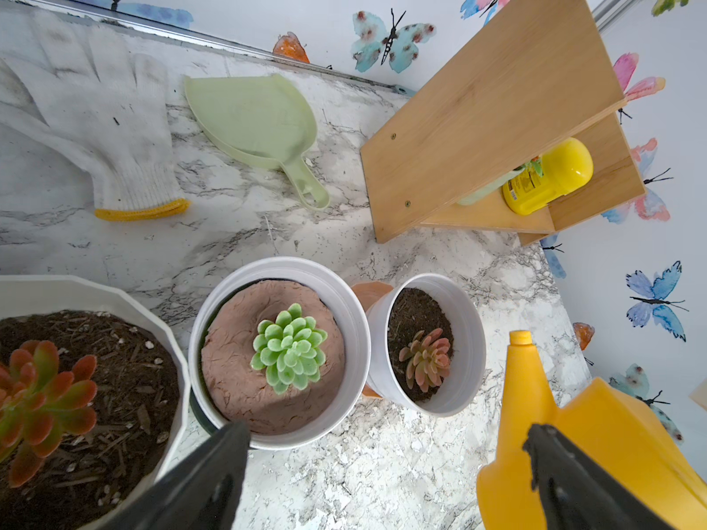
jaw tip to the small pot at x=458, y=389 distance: 243 mm
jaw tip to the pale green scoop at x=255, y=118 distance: 409 mm
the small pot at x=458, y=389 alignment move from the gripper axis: right: 76 mm, down: 160 mm
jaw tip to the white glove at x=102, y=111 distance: 390 mm
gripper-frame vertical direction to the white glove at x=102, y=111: up
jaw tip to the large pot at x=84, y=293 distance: 196 mm
